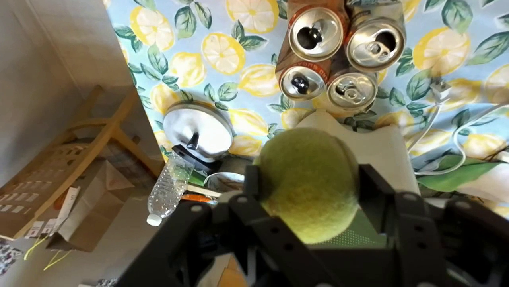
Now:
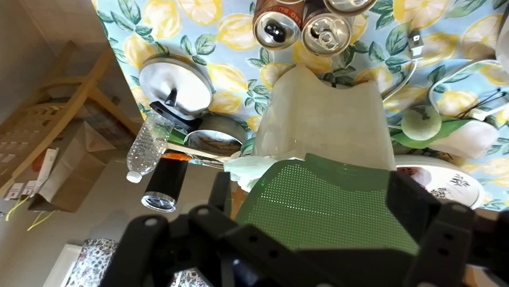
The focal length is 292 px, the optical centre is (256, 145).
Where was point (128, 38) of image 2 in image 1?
[154, 86]
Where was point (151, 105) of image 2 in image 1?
[173, 148]
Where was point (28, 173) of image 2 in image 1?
[49, 211]
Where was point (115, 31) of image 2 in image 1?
[143, 80]
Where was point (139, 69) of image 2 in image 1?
[164, 115]
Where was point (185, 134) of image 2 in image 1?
[205, 175]
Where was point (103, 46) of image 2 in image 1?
[127, 89]
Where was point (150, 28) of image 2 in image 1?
[176, 78]
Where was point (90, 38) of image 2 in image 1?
[117, 82]
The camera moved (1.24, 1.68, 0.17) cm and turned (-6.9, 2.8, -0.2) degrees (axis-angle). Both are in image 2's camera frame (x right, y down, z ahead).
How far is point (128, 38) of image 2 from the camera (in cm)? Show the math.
In image 1: (154, 86)
Lens distortion: small
Without the rotation = (154, 86) rotated by (6.9, -2.8, 0.2) degrees = (134, 46)
Shift in y = 46 - 38 = 8 px, too small to triangulate
Depth by eye ≈ 56.5 cm
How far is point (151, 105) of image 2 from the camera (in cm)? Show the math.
In image 1: (173, 148)
Lens distortion: small
Without the rotation = (173, 148) rotated by (6.9, -2.8, 0.2) degrees = (157, 112)
Shift in y = 112 - 105 = 7 px, too small to triangulate
Depth by eye ≈ 64.6 cm
